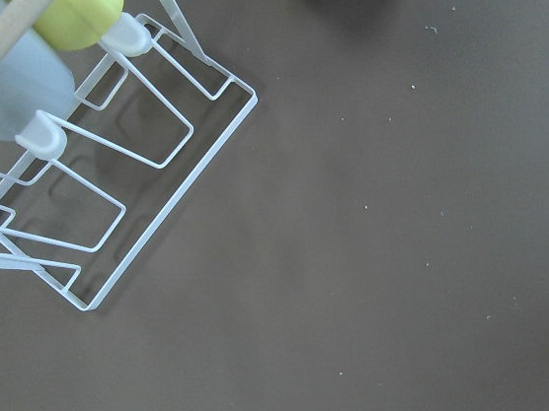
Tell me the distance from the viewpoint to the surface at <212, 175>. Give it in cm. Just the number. 38.8
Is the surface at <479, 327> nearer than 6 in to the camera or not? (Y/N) N
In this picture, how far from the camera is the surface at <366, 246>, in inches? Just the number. 14.4
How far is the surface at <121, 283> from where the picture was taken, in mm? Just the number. 381
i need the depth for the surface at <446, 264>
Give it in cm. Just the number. 35.7
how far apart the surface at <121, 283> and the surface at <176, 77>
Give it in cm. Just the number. 18.2
